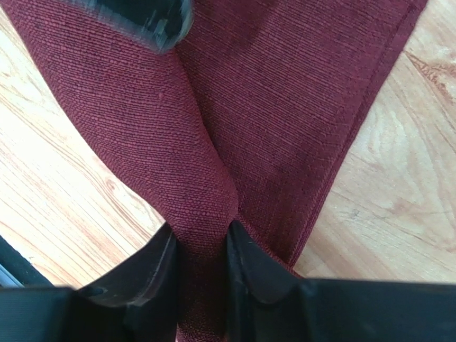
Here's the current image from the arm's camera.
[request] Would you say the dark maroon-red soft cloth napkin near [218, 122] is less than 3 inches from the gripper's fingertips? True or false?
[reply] true
